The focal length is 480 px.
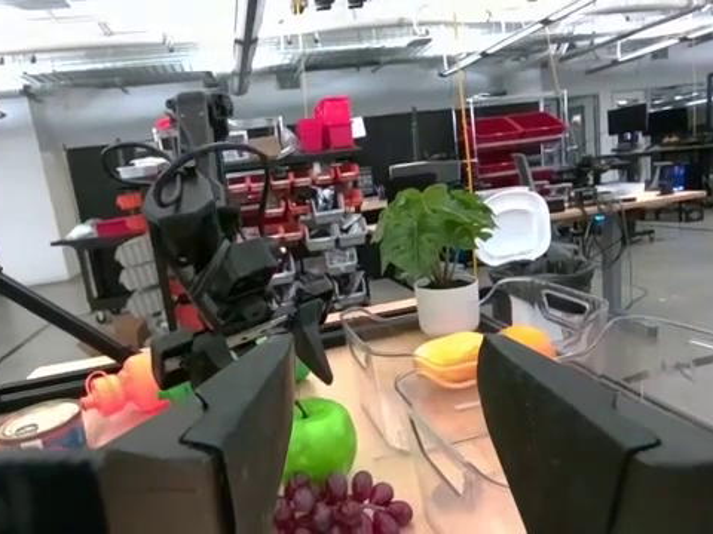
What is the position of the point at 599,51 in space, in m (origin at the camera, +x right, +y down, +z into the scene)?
(2.550, -2.272, 5.130)

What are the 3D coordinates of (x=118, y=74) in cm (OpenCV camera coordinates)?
(-227.0, -183.1, 448.2)

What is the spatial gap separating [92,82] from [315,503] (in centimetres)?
524.7

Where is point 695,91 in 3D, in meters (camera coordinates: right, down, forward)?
(3.603, -1.870, 5.216)

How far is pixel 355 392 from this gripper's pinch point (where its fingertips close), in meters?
0.503

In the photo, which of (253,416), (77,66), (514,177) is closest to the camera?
(253,416)

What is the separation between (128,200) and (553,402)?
2781 millimetres

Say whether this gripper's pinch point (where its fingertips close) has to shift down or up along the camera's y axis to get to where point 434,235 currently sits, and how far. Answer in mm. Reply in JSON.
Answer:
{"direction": "up", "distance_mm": 63}

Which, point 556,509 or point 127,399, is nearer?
point 556,509

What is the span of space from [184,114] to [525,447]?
575 mm

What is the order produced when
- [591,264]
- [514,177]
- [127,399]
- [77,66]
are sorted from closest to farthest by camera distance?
[127,399]
[591,264]
[514,177]
[77,66]

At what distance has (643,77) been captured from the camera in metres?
5.190

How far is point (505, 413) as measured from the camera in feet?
0.300

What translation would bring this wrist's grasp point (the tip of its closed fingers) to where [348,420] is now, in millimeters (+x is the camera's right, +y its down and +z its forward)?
(-14, 111, 295)

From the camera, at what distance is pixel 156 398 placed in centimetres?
58.8

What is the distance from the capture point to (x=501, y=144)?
374.9cm

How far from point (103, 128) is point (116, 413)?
481.9 cm

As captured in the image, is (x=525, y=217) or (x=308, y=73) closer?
(x=525, y=217)

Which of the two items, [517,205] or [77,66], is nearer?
[517,205]

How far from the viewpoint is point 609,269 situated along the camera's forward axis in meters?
2.938

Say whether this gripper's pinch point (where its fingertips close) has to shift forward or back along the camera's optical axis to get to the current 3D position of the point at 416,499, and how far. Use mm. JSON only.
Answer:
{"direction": "forward", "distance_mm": 284}

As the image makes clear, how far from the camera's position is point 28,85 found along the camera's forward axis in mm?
4425

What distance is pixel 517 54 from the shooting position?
4.975 metres

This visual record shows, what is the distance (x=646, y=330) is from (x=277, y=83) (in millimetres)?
4785

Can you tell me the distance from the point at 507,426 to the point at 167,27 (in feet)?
15.581

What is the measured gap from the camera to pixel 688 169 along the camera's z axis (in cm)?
514.9

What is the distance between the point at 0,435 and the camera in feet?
1.632
